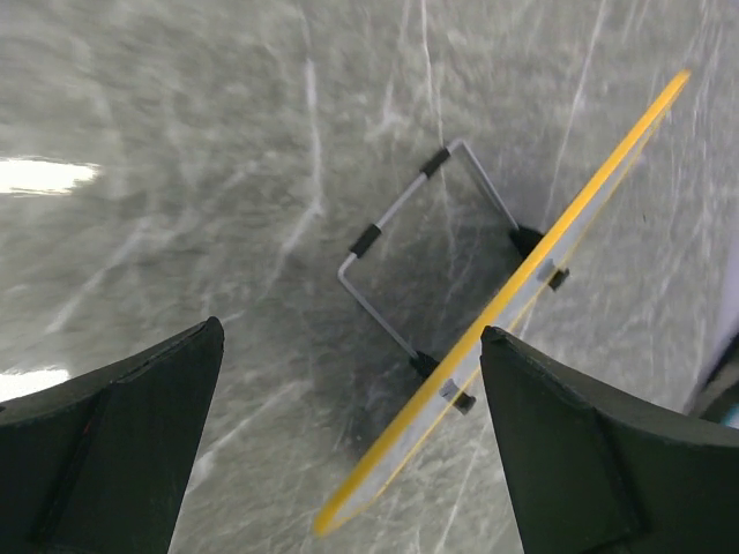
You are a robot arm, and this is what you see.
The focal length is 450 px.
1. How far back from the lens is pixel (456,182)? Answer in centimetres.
37.3 cm
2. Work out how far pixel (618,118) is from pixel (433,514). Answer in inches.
17.2 in
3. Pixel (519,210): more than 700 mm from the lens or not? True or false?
false
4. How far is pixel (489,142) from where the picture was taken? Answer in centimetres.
38.3 cm
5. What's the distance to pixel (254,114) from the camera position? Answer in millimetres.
286 mm
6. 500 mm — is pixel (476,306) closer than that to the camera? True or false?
true
